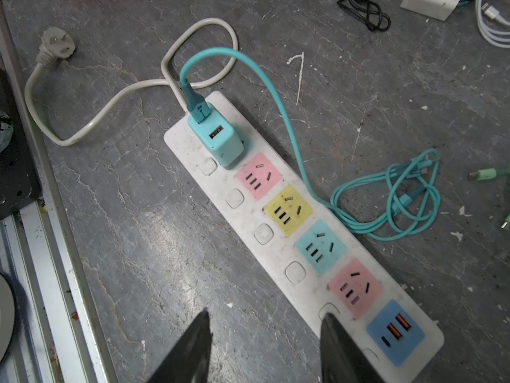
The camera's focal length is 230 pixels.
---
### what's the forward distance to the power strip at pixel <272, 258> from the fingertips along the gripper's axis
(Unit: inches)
3.7 in

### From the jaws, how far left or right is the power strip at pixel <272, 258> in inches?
right: 0.3 in

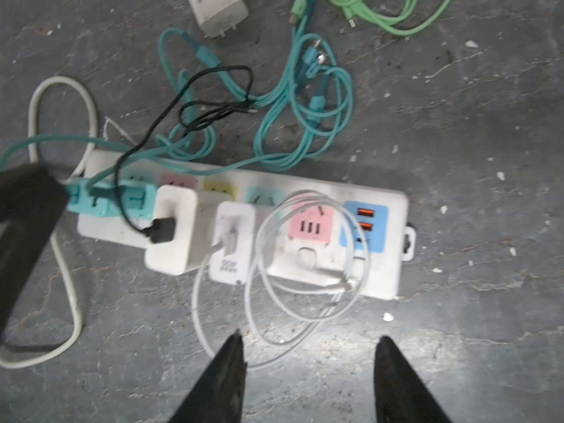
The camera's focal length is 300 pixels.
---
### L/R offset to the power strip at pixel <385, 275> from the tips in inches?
right: 2.3 in

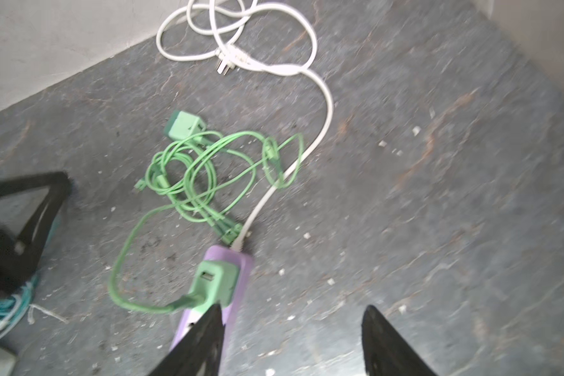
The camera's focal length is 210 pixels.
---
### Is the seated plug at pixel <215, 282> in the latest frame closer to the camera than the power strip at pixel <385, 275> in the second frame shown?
yes

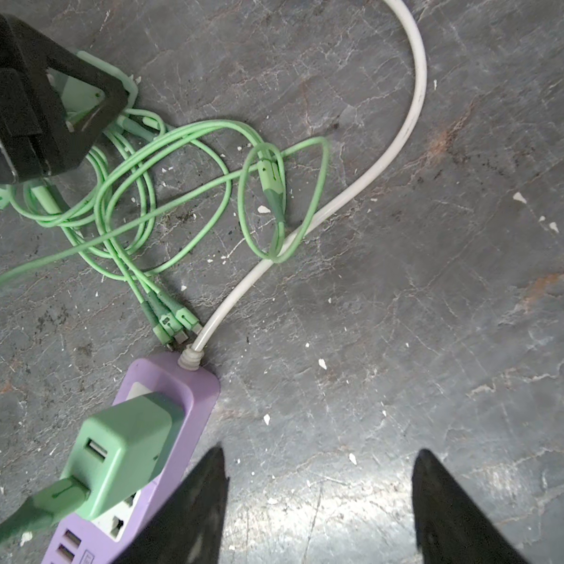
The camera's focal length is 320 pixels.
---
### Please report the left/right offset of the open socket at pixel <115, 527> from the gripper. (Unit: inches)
left: 4.8 in

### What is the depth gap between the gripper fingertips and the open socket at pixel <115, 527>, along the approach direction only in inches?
1.9 in

